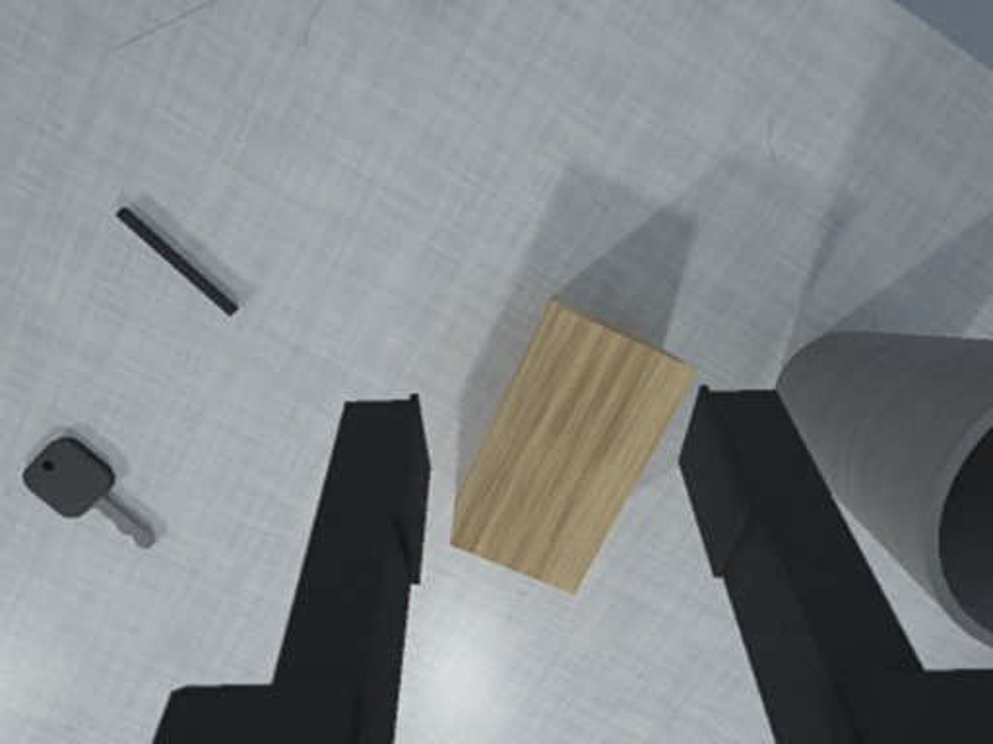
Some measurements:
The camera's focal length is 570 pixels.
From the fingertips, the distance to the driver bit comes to 141 millimetres.
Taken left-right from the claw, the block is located 9 millimetres to the right.
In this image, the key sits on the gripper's left.
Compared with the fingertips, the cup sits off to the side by 79 millimetres to the right.
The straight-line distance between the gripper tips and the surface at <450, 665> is 155 millimetres.
